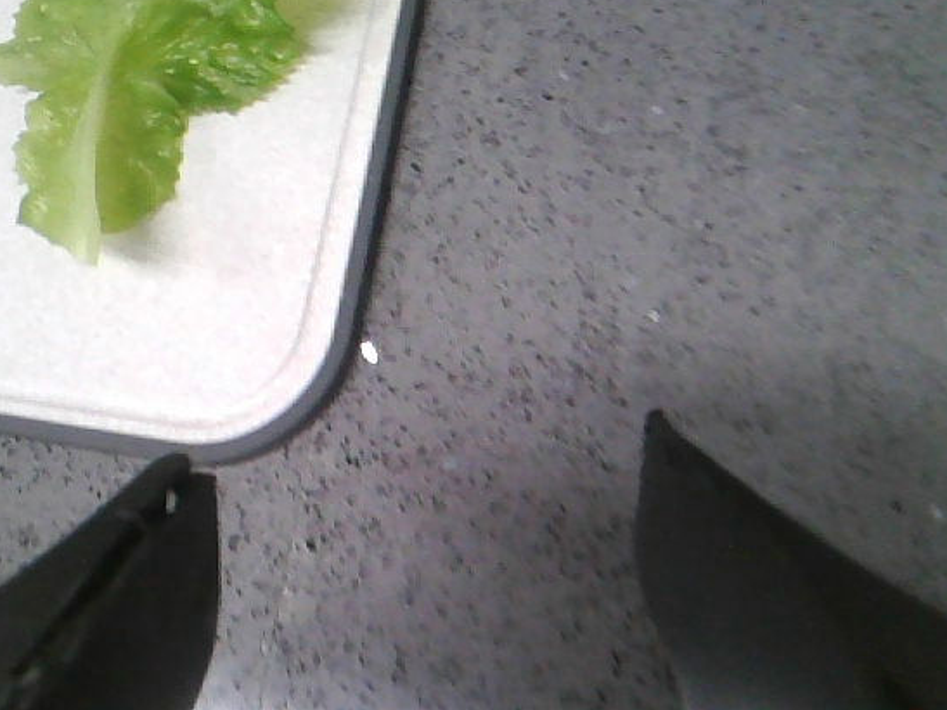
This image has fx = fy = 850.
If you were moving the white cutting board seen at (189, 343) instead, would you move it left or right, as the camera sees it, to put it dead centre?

Right.

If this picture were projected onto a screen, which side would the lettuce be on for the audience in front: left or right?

Left.

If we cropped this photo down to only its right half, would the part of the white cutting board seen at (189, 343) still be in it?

No.

